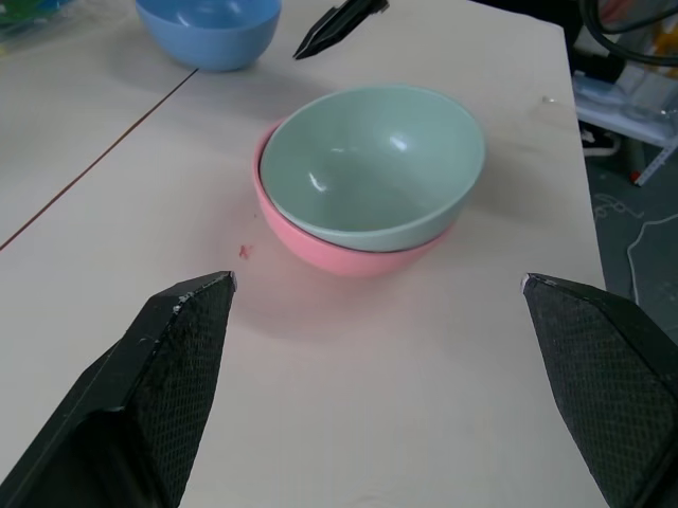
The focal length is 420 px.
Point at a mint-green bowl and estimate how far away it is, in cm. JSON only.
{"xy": [373, 168], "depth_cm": 30.6}
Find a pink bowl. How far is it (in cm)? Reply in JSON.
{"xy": [342, 261], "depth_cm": 22.8}
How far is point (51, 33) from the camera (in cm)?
38.2
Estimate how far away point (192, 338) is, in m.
0.07
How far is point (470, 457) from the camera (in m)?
0.21
